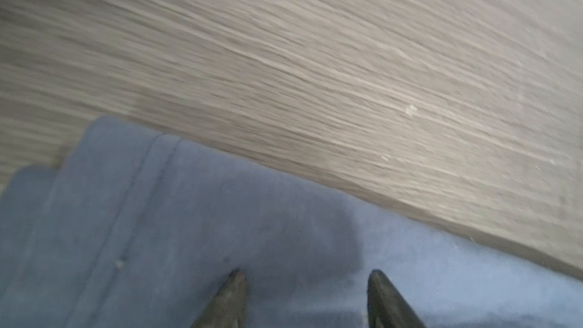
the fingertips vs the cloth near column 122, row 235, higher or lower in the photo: Lower
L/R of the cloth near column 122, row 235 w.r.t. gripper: Left
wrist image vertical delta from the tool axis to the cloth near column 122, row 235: Up 1 inch
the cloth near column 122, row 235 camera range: 3 inches
